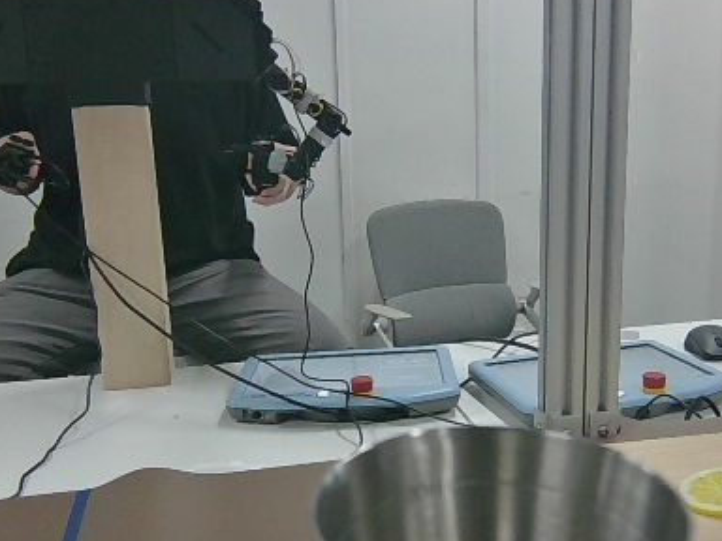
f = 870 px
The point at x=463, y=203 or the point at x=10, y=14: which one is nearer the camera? the point at x=10, y=14
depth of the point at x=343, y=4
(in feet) 8 feet
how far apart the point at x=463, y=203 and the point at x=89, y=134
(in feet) 5 feet
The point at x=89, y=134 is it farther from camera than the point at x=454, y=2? no
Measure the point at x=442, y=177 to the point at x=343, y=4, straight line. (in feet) 2 feet
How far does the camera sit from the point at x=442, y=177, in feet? 9 feet
